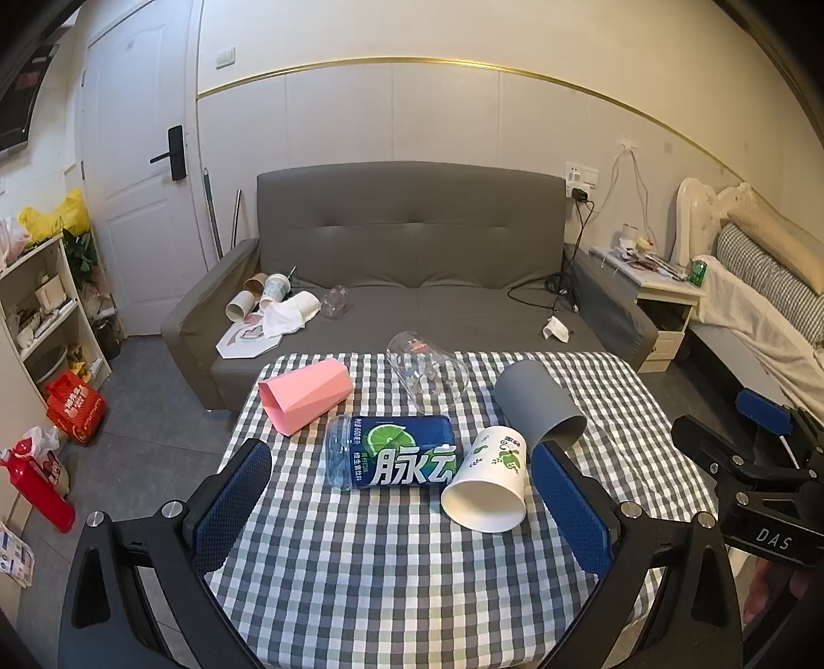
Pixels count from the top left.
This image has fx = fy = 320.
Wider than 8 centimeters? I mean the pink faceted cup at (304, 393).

No

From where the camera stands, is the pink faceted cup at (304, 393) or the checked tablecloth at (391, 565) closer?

checked tablecloth

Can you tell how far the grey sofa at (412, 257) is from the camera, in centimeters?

107.3

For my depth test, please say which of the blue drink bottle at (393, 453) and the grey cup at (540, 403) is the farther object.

grey cup

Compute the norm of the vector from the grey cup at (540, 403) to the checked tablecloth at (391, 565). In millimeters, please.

204

